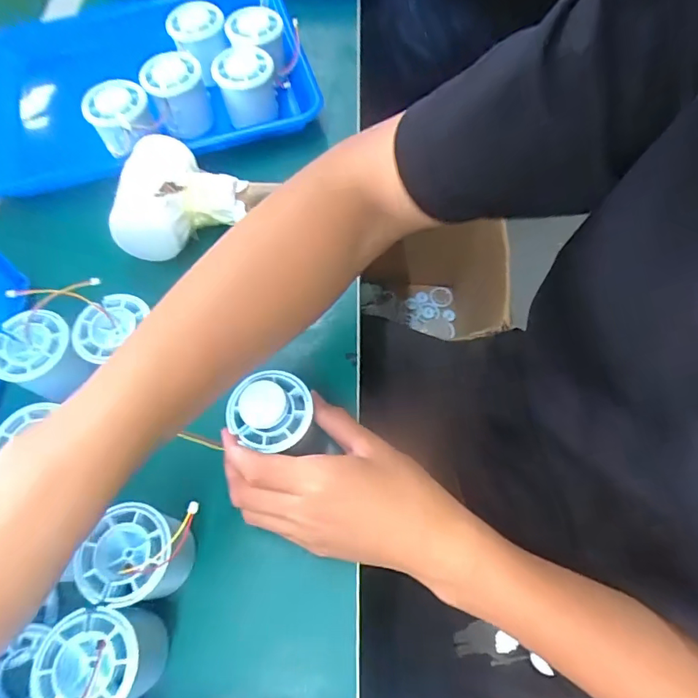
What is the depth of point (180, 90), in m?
0.448
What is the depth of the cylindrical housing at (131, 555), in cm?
29.7
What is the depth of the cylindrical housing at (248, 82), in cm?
46.6
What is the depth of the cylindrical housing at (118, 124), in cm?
45.3
